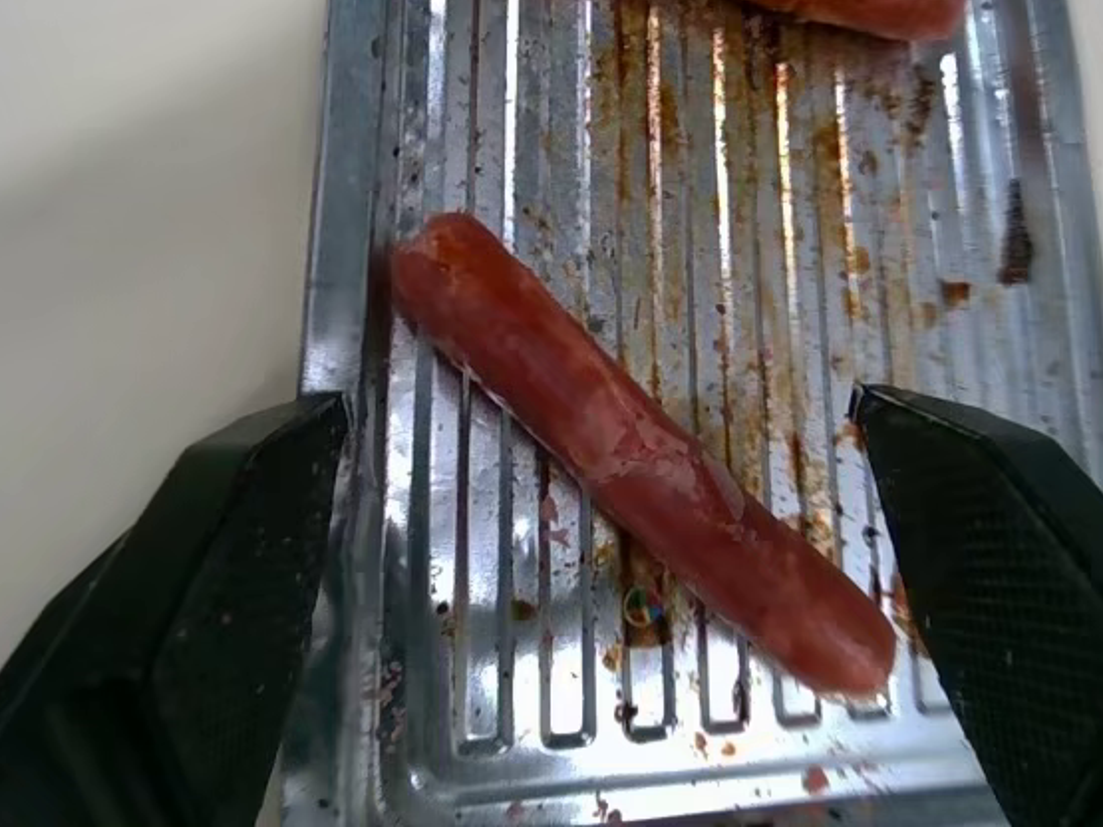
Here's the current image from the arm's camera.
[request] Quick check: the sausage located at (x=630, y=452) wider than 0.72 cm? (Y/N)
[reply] Y
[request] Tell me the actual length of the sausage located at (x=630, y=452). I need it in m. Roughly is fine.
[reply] 0.10 m
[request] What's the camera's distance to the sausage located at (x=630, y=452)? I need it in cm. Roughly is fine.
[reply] 12 cm
